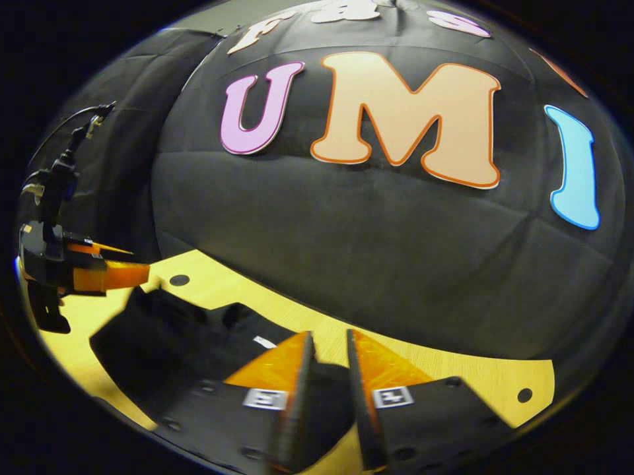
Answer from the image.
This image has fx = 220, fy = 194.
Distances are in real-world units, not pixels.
**What's the spatial distance between the point at (390, 141) and the point at (212, 301)? Roughly is fine.**
Roughly 20 inches

**Estimate the camera's range to the point at (282, 402). Roughly is fine.**
Roughly 2 inches

**Who's farther from the camera here, the point at (483, 170) or the point at (388, 355)?**
The point at (483, 170)

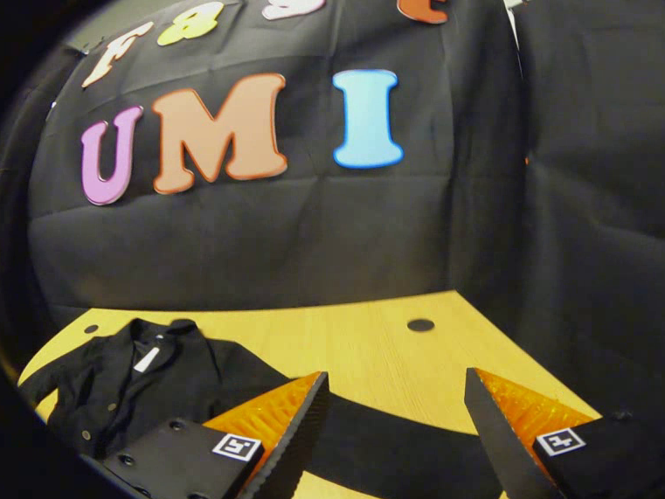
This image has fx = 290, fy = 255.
**What's the spatial distance between the point at (573, 377) and the point at (308, 59)? Roughly is fine.**
Roughly 52 inches

**Estimate the camera's range to the point at (232, 82). Roughly is fine.**
Roughly 25 inches

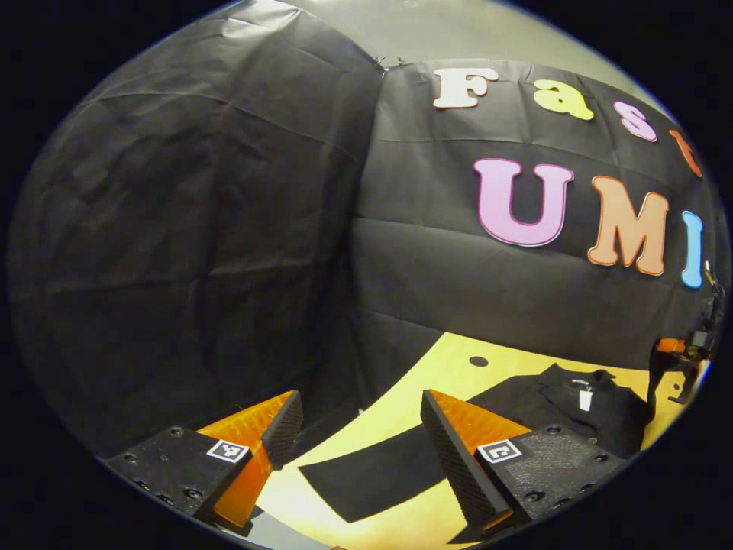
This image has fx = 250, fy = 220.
**What's the spatial distance between the yellow table at (441, 367) and the point at (401, 231)? Roughly is fine.**
Roughly 19 inches

**Estimate the camera's range to the yellow table at (441, 367). Roughly is fine.**
Roughly 19 inches

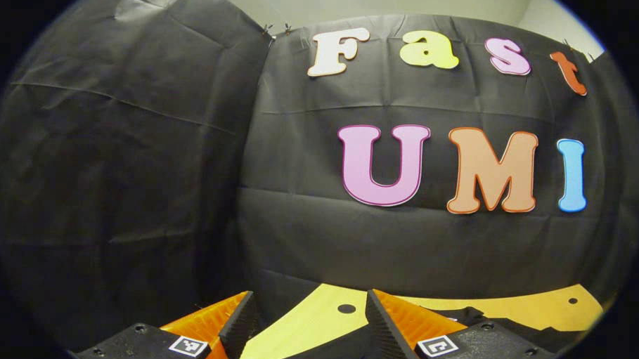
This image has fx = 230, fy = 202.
**What's the spatial distance between the wooden table at (314, 323) and the point at (391, 158)? Roughly is fine.**
Roughly 23 inches

**Estimate the camera's range to the wooden table at (314, 323). Roughly is fine.**
Roughly 17 inches

